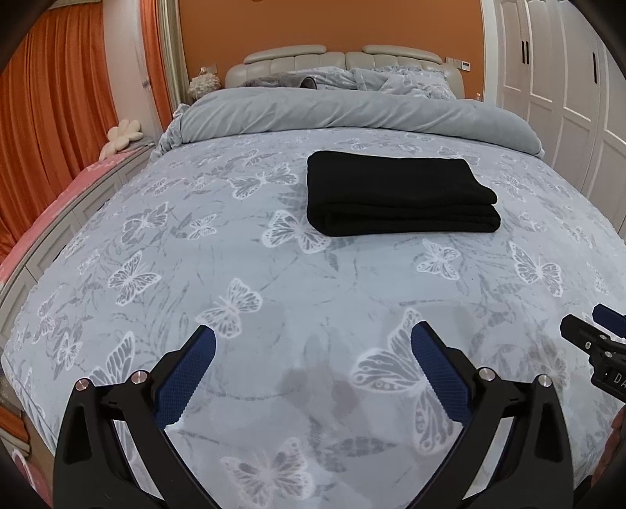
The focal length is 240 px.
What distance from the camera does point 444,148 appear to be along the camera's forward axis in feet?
2.02

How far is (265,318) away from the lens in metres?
0.24

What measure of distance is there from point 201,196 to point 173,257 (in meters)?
0.19

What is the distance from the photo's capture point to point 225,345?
215mm

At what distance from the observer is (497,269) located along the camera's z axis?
250mm

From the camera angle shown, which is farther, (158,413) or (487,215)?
(487,215)

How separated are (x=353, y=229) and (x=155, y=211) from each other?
427mm

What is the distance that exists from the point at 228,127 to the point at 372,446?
1077 millimetres

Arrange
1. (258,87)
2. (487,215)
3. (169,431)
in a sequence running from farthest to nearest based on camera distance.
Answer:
(258,87), (487,215), (169,431)

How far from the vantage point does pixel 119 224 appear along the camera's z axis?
43.0 cm

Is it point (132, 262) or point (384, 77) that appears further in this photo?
point (384, 77)

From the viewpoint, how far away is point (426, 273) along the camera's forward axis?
0.26 metres

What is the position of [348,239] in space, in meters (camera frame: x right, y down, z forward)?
(0.049, -0.021, 0.320)

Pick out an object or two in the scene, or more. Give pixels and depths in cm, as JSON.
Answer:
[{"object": "headboard", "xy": [344, 58], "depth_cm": 133.7}, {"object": "rolled grey duvet", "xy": [352, 114], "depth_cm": 78.3}, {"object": "butterfly-print bedspread", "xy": [273, 282], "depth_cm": 27.4}, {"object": "black pants", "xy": [395, 195], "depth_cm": 29.9}]

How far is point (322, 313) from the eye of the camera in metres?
0.24

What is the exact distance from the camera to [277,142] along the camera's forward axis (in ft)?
2.38

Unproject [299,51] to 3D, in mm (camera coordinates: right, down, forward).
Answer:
(-88, -1525, 1338)

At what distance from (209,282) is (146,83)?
81.79 inches
